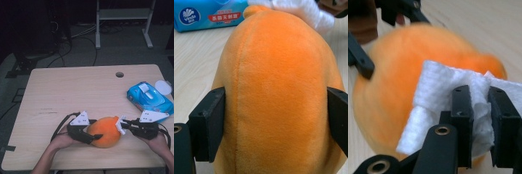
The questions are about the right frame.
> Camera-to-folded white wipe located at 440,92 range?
Roughly 9.2cm from the viewpoint.
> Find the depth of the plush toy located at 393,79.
Around 13.9cm.
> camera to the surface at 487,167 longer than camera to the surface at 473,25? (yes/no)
no
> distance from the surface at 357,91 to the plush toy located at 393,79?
Approximately 4.1cm.
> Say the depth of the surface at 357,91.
That's 16.1cm.
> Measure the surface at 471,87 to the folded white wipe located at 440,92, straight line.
Approximately 1.7cm.
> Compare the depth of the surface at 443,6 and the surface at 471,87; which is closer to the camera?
Closer: the surface at 471,87
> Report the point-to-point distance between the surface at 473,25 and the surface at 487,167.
Somewhere around 30.9cm.
